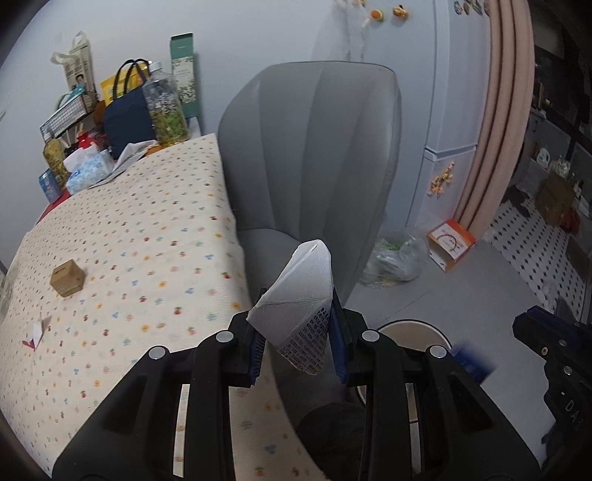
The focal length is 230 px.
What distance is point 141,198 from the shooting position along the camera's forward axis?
0.307 m

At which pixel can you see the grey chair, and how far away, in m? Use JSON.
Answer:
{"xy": [315, 167], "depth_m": 0.484}

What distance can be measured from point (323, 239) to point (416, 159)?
0.573 metres

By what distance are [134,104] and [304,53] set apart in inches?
29.43

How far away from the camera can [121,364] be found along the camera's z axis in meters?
0.125

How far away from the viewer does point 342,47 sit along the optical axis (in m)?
0.759

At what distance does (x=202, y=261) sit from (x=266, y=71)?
53.2 centimetres

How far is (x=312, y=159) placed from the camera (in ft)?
1.583

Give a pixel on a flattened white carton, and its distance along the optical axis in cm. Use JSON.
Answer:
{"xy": [302, 296], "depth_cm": 9.3}

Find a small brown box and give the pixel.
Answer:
(67, 278)

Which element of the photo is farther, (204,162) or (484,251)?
(484,251)

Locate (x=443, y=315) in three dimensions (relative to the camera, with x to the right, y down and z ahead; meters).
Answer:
(0.663, 0.352, 0.825)

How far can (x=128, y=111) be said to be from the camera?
41.8cm

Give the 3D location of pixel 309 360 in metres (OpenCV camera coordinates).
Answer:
(0.007, 0.063, 0.103)

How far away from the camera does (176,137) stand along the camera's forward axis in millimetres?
468

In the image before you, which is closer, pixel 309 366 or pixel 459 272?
pixel 309 366

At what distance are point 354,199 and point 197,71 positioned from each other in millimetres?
820

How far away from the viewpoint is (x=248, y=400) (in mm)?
117

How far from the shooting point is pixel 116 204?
303 mm

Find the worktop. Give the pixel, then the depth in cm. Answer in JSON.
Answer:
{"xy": [130, 241], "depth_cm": 23.3}

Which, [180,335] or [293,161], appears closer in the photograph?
[180,335]
